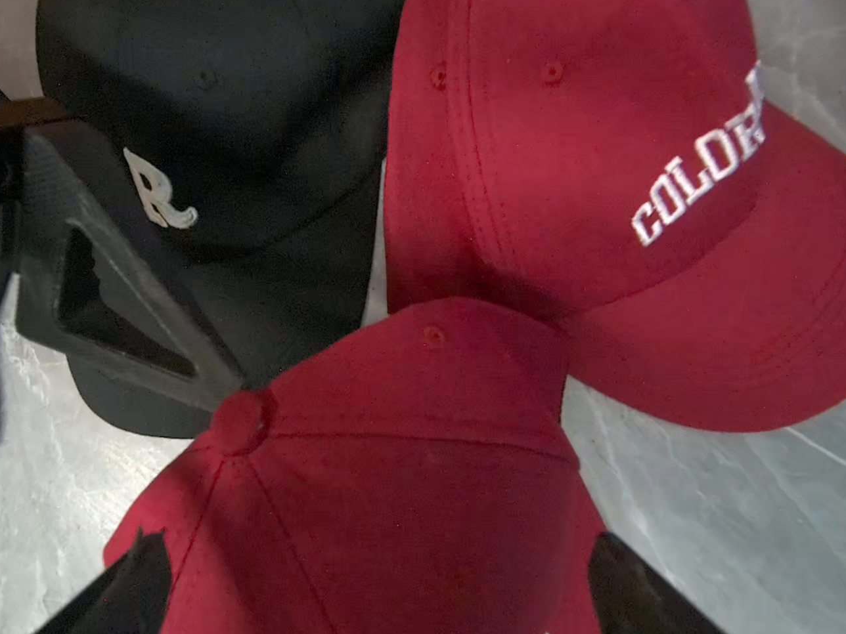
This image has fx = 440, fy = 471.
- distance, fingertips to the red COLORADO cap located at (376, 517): 1 centimeter
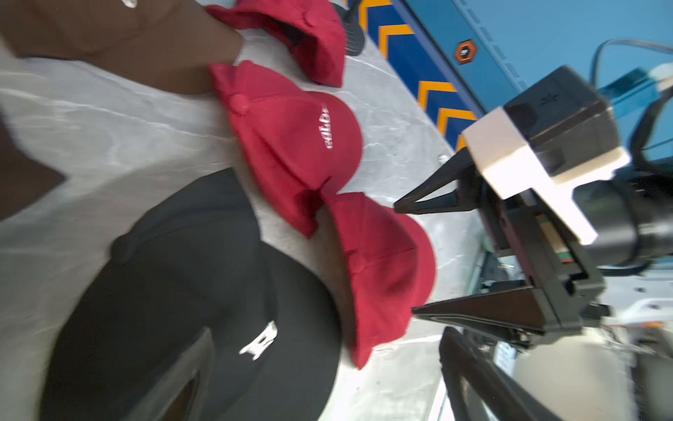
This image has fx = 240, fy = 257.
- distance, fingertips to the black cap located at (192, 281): 10 centimeters
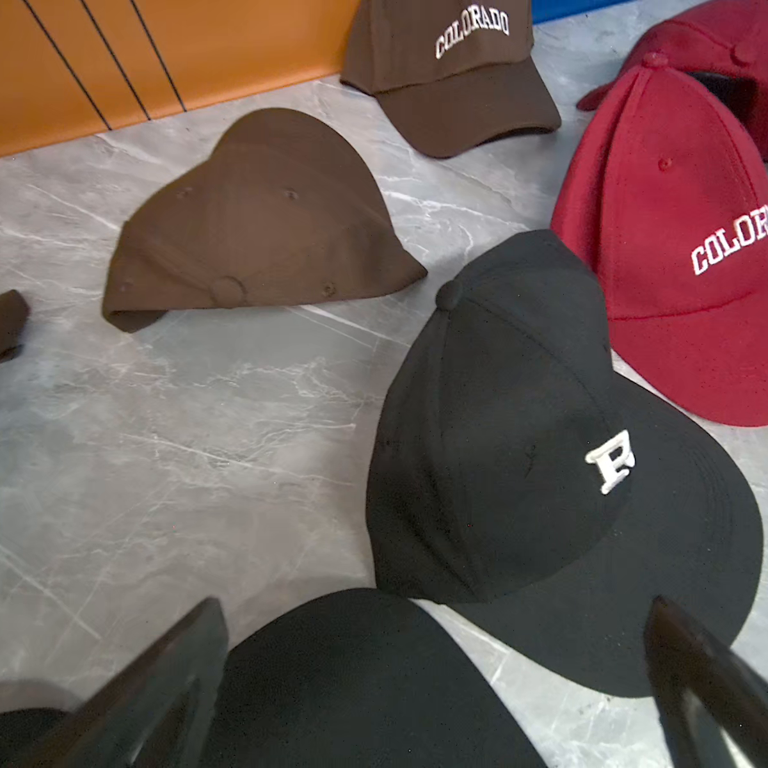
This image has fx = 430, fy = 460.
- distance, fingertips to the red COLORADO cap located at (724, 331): 29 centimeters
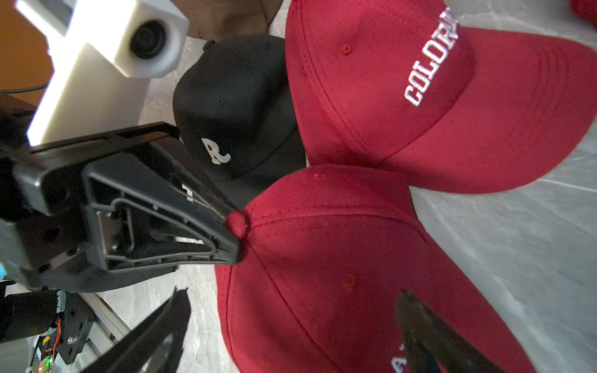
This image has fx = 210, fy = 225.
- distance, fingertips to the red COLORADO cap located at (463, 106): 19 centimeters
